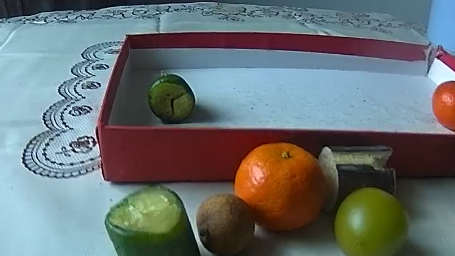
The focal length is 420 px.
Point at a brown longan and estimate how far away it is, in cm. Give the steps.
Pixel: (224, 224)
Edge pixels: (214, 194), (237, 254)
Apparent span = √((237 - 214)² + (254 - 194)²) = 64 px
True span ≈ 2.7 cm
Depth = focal length × true span / apparent span = 420 × 2.7 / 64 = 17.7 cm
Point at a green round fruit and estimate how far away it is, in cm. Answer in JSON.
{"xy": [371, 225], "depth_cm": 16.0}
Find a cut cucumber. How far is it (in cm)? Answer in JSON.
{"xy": [155, 241], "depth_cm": 14.9}
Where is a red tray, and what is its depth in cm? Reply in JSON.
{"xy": [190, 154], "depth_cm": 21.4}
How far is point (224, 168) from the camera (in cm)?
21.8
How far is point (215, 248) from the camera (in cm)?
17.6
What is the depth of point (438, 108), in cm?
28.2
